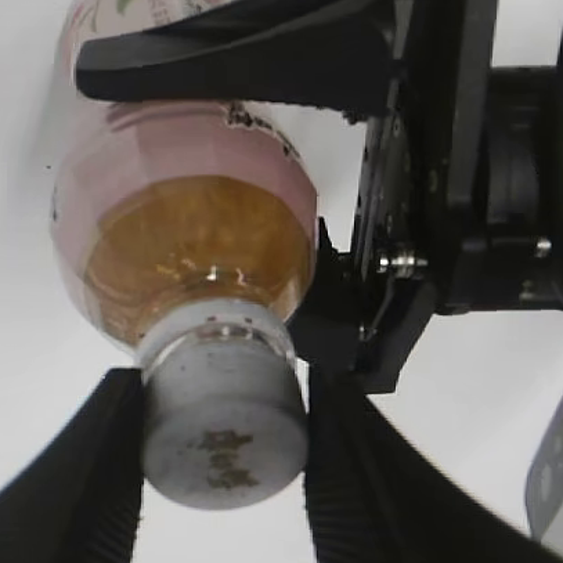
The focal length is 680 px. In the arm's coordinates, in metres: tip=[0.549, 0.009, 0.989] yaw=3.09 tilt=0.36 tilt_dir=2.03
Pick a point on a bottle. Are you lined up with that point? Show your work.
Bottle: at (191, 238)
Going straight down, the gripper lands at: (227, 424)
Gap right in the image ≈ -0.001 m
Gap up in the image ≈ 0.017 m
Image right, in the arm's axes = (cos(yaw), sin(yaw)) = (cos(3.09), sin(3.09)) = (-0.999, 0.052)
Image up, in the arm's axes = (-sin(yaw), cos(yaw)) = (-0.052, -0.999)
Move = gap right × image right + gap up × image up = -0.001 × (-0.999, 0.052) + 0.017 × (-0.052, -0.999) = (0.000, -0.017) m
New position = tip + move = (0.549, 0.009) + (0.000, -0.017) = (0.549, -0.008) m
Length of the move = √(0.000² + (-0.017)²) = 0.017 m
Lined up (within 0.02 m)? 0.017 < 0.02, so yes
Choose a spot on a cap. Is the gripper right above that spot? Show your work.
Cap: at (224, 446)
Going straight down, the gripper lands at: (227, 424)
Gap right in the image ≈ -0.002 m
Gap up in the image ≈ 0.009 m (measured in the arm's xy plane; from this camera angle, the point appears below the landing spot)
Image right, in the arm's axes = (cos(yaw), sin(yaw)) = (cos(3.09), sin(3.09)) = (-0.999, 0.052)
Image up, in the arm's axes = (-sin(yaw), cos(yaw)) = (-0.052, -0.999)
Move = gap right × image right + gap up × image up = -0.002 × (-0.999, 0.052) + 0.009 × (-0.052, -0.999) = (0.002, -0.009) m
New position = tip + move = (0.549, 0.009) + (0.002, -0.009) = (0.551, 0.000) m
Length of the move = √(0.002² + (-0.009)²) = 0.009 m
Lined up (within 0.02 m)? 0.009 < 0.02, so yes
